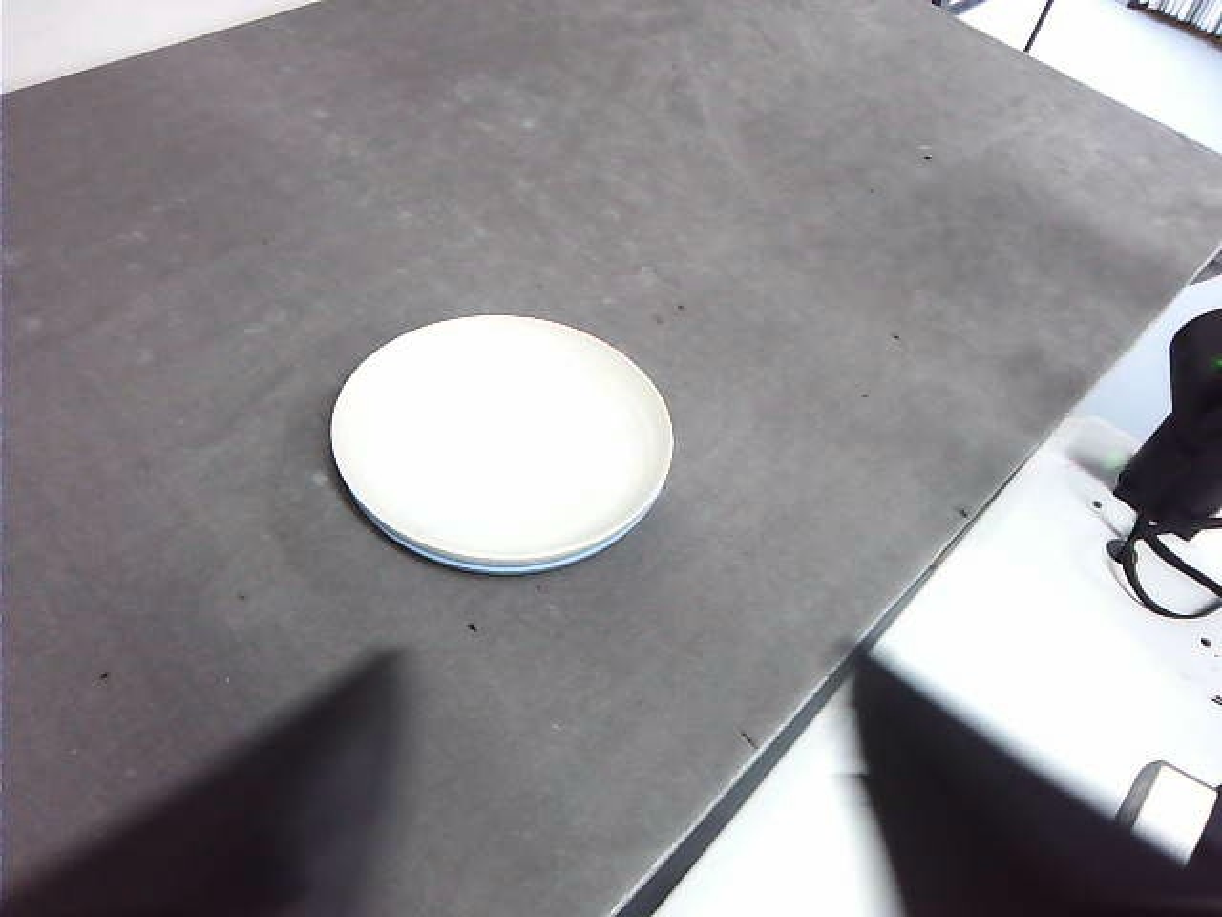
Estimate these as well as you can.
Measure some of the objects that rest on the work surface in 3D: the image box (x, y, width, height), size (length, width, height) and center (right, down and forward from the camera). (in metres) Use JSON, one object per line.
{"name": "white plate", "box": [330, 315, 342, 258], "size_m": [0.197, 0.191, 0.021], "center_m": [-0.063, -0.013, 0.547]}

